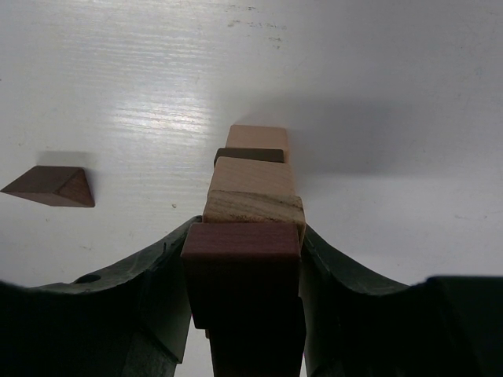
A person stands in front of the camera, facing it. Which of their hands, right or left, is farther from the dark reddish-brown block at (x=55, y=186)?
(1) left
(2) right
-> 1
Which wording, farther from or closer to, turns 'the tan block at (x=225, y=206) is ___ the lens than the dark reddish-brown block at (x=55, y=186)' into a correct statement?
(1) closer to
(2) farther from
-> 1
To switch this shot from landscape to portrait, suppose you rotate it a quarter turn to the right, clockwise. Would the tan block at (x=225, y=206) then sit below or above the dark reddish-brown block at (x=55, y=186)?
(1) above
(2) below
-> 2
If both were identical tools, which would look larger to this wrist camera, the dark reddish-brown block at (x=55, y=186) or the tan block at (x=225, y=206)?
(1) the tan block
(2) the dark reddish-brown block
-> 1
